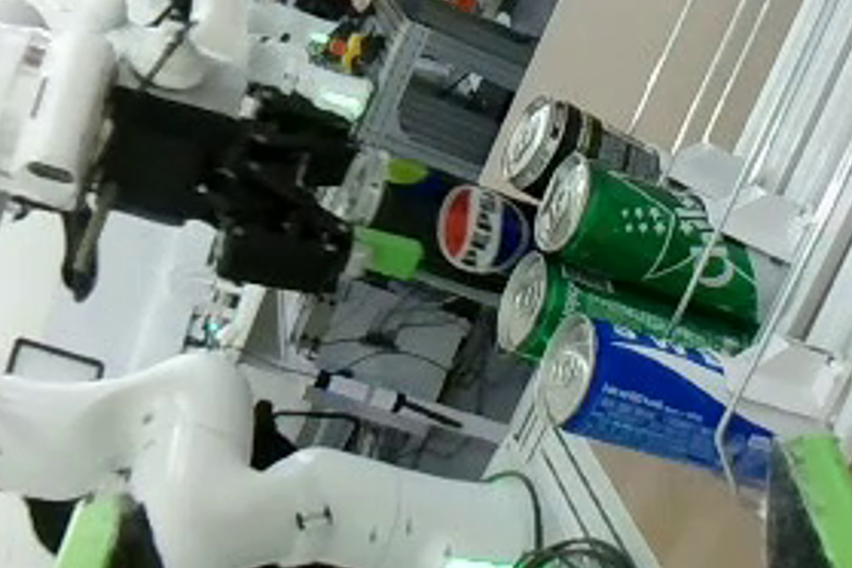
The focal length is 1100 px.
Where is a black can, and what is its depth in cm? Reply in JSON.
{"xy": [551, 129], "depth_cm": 59.0}
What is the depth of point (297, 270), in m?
0.549
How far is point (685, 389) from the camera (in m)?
0.474
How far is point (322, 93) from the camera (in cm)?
292.5
